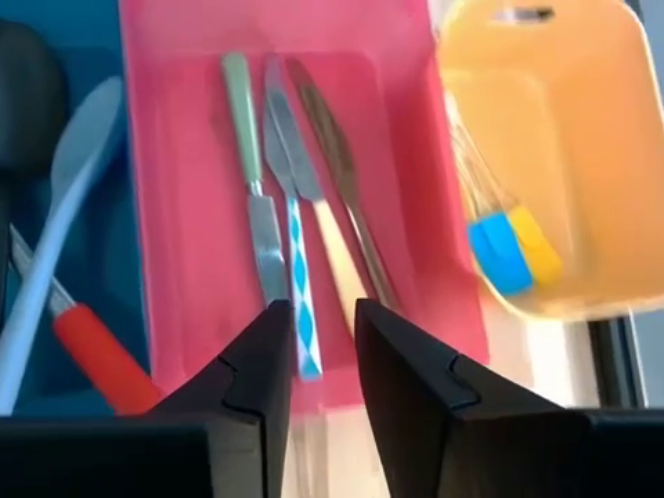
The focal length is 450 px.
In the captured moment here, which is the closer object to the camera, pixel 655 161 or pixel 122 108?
pixel 122 108

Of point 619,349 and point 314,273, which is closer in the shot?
point 314,273

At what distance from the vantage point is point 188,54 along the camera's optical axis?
1.012 feet

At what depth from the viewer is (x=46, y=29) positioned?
0.878ft

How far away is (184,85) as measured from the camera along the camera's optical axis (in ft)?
1.005

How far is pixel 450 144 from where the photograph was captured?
28.6cm

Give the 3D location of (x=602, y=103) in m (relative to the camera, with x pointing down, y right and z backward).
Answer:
(-0.105, 0.193, -0.340)

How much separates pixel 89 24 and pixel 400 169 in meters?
0.229

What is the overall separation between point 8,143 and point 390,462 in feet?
0.929

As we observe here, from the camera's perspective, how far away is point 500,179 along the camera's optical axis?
1.169ft

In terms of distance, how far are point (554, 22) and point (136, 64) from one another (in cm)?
27.9

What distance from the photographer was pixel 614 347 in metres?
0.351

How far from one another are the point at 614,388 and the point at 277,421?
1.175ft

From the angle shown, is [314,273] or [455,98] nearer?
[314,273]

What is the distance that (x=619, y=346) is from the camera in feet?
1.152

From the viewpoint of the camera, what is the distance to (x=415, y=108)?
0.308 m

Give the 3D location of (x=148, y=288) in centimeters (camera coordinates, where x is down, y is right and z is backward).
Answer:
(2.0, -9.4, -22.3)
